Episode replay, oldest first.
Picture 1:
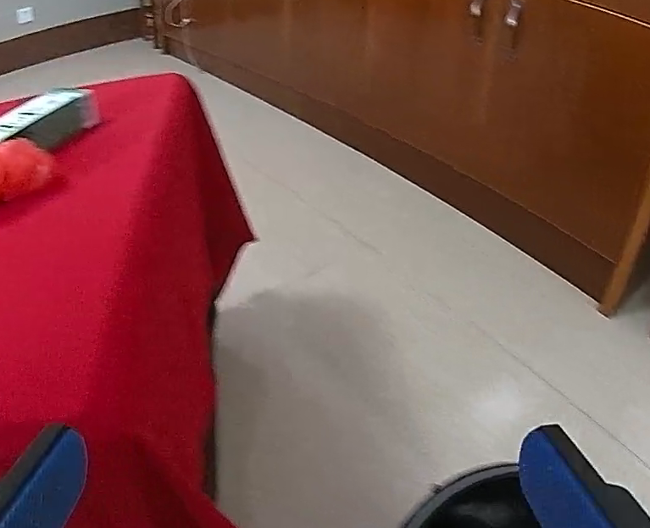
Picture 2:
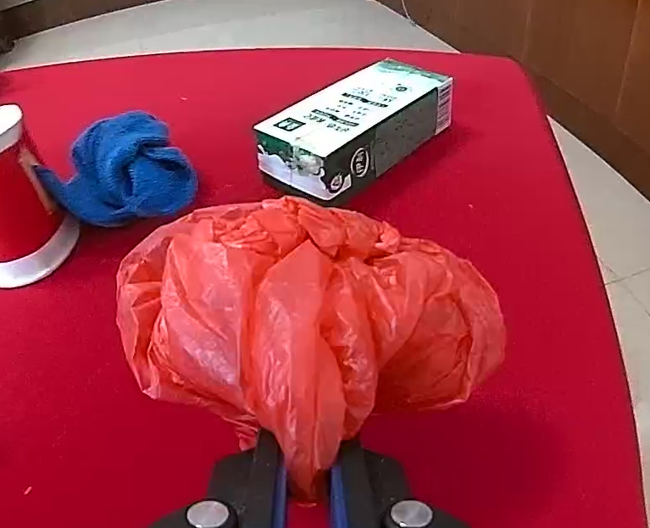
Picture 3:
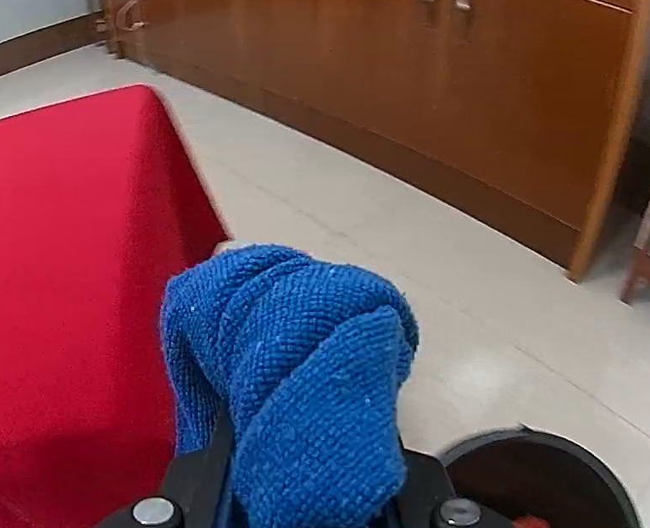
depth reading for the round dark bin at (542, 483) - 49 centimetres
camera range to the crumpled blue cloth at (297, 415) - 8 centimetres
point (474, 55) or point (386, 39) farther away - point (386, 39)
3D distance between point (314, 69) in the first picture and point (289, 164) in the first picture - 32 centimetres
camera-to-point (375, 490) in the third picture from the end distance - 66 centimetres
